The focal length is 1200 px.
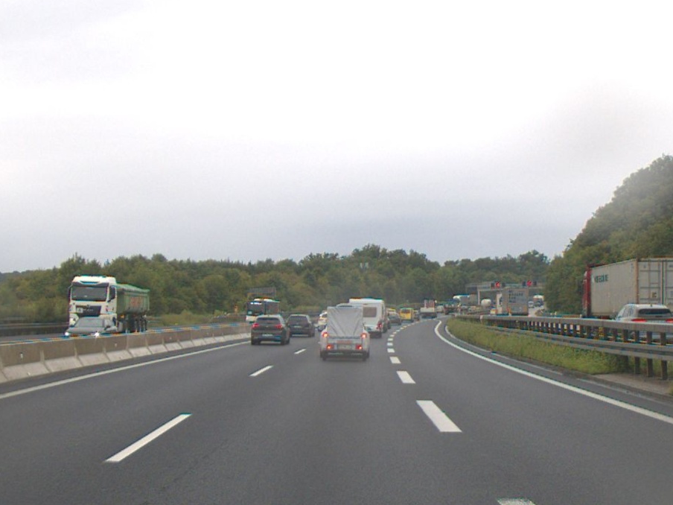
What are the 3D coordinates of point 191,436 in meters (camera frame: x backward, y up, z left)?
(-15.31, -2.24, 1.85)

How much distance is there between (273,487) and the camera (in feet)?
35.4

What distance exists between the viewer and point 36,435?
1552 cm

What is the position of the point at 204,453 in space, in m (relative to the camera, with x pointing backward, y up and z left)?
(-13.34, -2.13, 1.47)

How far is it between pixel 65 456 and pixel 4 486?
2561 mm

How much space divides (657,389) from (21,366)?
1401 centimetres

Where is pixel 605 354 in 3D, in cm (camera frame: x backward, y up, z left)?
(-3264, -264, -737)

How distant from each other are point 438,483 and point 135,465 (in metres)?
3.20

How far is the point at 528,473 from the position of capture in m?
11.8

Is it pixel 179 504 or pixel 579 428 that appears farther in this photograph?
pixel 579 428

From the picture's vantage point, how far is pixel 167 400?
21.5m

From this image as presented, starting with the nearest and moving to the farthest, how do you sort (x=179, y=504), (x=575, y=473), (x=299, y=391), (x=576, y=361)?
(x=179, y=504) < (x=575, y=473) < (x=299, y=391) < (x=576, y=361)

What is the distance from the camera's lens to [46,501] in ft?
33.2

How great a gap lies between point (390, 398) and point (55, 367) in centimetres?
1118

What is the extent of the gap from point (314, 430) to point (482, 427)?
2.49 metres

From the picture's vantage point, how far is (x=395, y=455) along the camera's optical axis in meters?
13.4

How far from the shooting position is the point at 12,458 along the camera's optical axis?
42.2 ft

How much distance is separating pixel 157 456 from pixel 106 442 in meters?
1.71

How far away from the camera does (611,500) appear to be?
32.7 ft

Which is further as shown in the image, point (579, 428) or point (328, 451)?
point (579, 428)

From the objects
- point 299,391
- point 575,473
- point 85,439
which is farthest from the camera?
point 299,391

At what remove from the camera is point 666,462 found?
12.7 m

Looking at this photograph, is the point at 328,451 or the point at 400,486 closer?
the point at 400,486
